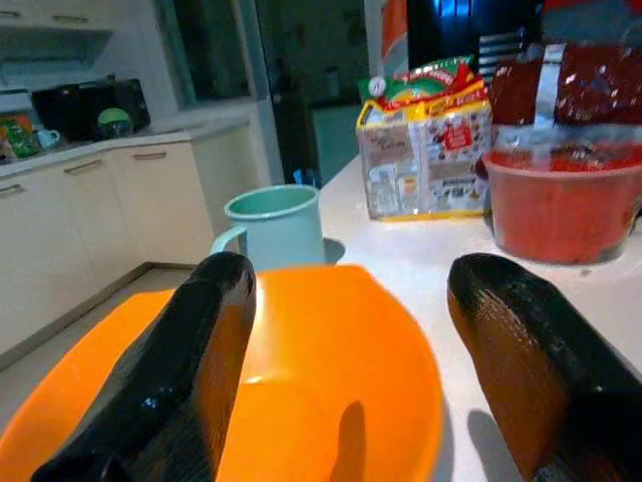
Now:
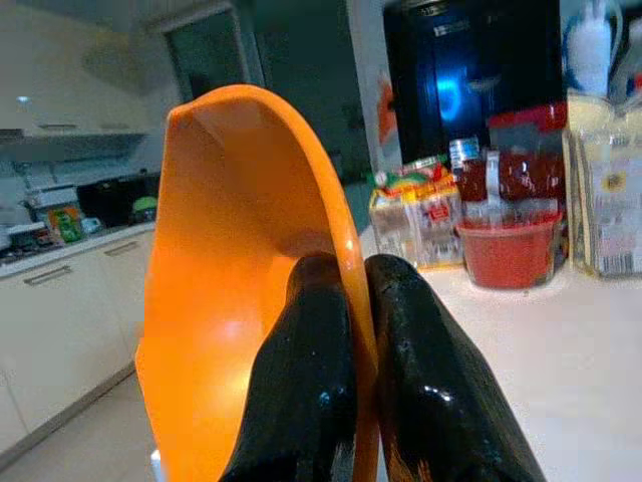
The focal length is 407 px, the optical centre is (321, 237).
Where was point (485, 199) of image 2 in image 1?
[529, 122]
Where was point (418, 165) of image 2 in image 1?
[432, 68]
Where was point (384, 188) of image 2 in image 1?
[380, 99]
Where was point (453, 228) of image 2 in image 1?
[477, 163]
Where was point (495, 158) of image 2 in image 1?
[555, 56]
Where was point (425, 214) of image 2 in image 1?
[438, 139]
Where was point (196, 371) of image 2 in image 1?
out of view
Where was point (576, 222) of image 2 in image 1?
out of view
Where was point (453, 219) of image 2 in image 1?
[479, 149]
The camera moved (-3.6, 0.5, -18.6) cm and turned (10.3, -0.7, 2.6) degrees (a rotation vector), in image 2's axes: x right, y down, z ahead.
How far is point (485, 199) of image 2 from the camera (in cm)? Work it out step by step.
Match in image 1: (529, 122)
Lens distortion: small
With the camera's turn undone = (529, 122) rotated by (-10.3, 0.7, -2.6) degrees = (524, 188)
Parallax in x = 524 − 485 = 39 px
Pixels from centre = 524 − 321 = 203 px
Depth = (focal length × move right − pixels from centre × move ahead) / parallax = (407 × (-3.6) − 203 × (-18.6)) / 39 = (-1465.2 − (-3775.8)) / 39 = 2310.6 / 39 = 59.2 cm
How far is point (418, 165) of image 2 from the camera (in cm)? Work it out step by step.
Match in image 1: (432, 68)
Lens distortion: small
With the camera's turn undone = (432, 68) rotated by (-10.3, 0.7, -2.6) degrees = (425, 144)
Parallax in y = 144 − 165 = -21 px
Pixels from centre = 144 − 237 = -93 px
Depth = (focal length × move down − pixels from centre × move ahead) / parallax = (407 × 0.5 − (-93) × (-18.6)) / (-21) = (203.5 − 1729.8) / (-21) = -1526.3 / (-21) = 72.7 cm
